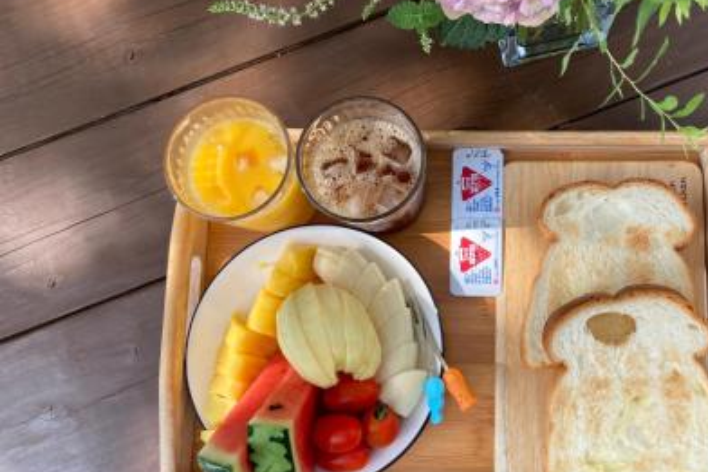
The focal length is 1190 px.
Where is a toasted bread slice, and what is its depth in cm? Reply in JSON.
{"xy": [633, 400], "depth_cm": 83.2}
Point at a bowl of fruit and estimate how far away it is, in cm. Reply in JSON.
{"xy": [309, 364], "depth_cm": 78.3}
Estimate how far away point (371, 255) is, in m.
0.824
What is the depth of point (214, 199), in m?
0.822
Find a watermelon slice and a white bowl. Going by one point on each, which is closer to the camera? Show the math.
Watermelon slice: pixel (235, 436), depth ≈ 75.6 cm
White bowl: pixel (244, 293), depth ≈ 83.8 cm
Compare the depths: 75.6 < 83.8
Closer: watermelon slice
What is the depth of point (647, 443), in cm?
82.6
